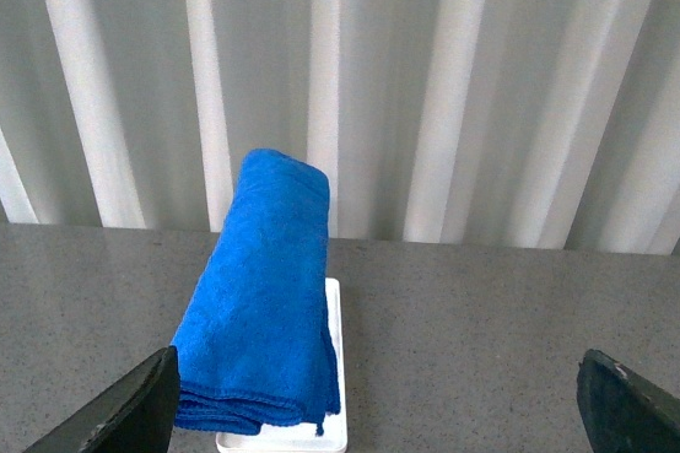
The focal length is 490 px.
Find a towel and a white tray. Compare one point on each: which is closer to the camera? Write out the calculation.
Towel: pixel (252, 343), depth ≈ 31.6 cm
White tray: pixel (298, 441), depth ≈ 40.7 cm
Comparison: 31.6 < 40.7
Closer: towel
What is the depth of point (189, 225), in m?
0.755
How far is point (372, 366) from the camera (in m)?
0.492
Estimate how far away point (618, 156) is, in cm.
68.2
